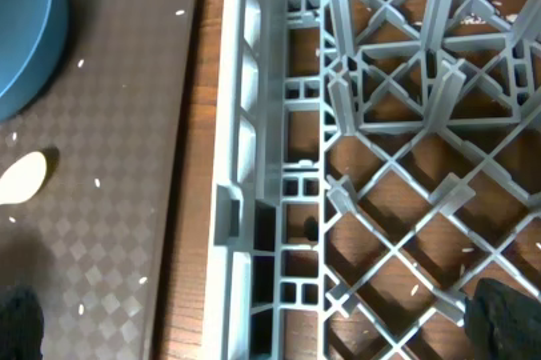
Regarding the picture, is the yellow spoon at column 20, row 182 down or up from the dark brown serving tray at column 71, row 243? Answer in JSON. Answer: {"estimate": "up"}
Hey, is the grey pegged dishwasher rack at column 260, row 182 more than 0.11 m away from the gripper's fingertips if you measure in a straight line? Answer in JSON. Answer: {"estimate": true}
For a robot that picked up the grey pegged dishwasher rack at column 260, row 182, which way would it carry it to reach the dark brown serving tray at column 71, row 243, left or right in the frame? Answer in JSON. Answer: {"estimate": "left"}
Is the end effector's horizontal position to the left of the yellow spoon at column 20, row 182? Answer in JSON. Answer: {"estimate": false}
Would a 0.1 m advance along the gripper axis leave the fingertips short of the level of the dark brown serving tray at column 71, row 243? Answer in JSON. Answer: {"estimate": true}
